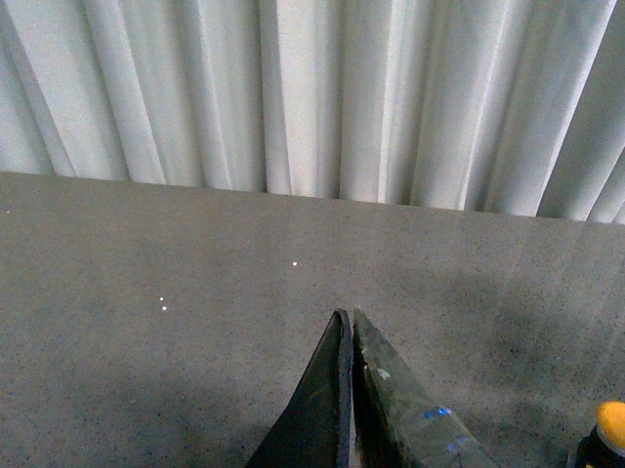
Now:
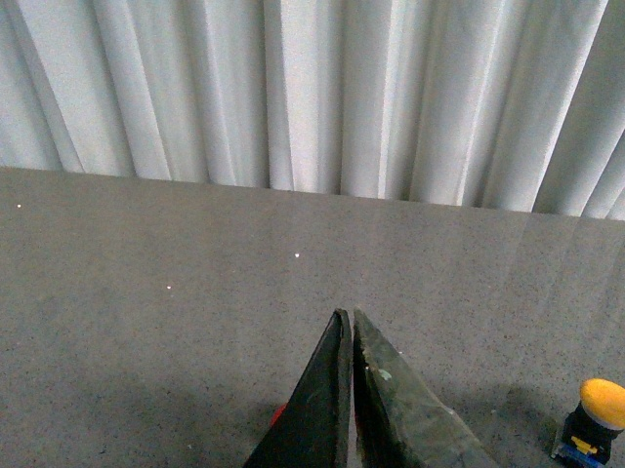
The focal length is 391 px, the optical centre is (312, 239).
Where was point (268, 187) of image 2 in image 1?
[265, 191]
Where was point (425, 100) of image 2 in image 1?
[426, 102]
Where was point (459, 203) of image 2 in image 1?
[461, 207]
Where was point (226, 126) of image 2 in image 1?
[221, 129]
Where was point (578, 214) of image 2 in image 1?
[584, 219]
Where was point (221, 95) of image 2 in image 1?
[216, 97]
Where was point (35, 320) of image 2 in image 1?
[21, 334]
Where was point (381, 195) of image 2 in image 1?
[381, 199]
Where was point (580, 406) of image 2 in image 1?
[595, 430]
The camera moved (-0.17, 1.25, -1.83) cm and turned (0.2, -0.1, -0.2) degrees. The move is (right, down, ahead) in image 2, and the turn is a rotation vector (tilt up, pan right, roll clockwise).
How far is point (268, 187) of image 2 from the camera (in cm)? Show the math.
Match in image 1: (265, 191)
Lens distortion: small
With the camera's turn undone = (265, 191) rotated by (-0.2, 0.1, 0.2) degrees = (266, 192)
Parallax in y = 192 - 187 = 5 px, too small to triangulate
Depth ≈ 76.7 cm
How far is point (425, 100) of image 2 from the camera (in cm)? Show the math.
Match in image 1: (426, 102)
Lens distortion: small
With the camera's turn undone = (426, 102) rotated by (-0.2, 0.1, 0.2) degrees = (427, 104)
Parallax in y = 104 - 100 = 4 px, too small to triangulate
Depth ≈ 62.0 cm
